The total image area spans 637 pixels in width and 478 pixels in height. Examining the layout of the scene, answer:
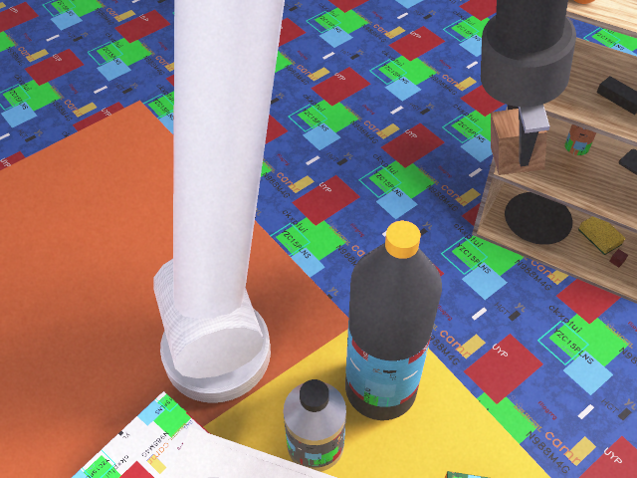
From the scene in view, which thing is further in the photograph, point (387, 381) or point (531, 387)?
point (531, 387)

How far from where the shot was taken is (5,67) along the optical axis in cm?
259.7

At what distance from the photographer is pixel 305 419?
2.426 ft

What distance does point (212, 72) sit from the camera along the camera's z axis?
52.3 cm

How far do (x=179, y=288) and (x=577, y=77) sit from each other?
1.330 metres

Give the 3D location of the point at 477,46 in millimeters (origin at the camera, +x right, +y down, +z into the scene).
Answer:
(581, -705, 2647)

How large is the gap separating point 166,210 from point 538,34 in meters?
0.609

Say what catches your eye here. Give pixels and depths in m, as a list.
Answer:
- cube (510, 144): 0.755 m

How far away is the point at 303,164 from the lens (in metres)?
2.307

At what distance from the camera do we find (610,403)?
1.820m

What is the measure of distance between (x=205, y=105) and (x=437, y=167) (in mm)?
1812

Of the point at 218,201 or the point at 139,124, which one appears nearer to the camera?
the point at 218,201

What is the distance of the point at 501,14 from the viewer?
0.628 m

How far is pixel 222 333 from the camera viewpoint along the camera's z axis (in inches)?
30.21

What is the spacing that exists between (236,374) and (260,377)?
0.038 meters

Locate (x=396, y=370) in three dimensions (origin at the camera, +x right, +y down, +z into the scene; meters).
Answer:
(0.081, 0.137, 0.753)

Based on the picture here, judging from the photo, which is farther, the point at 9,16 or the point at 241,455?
the point at 9,16

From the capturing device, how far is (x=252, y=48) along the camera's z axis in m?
0.514
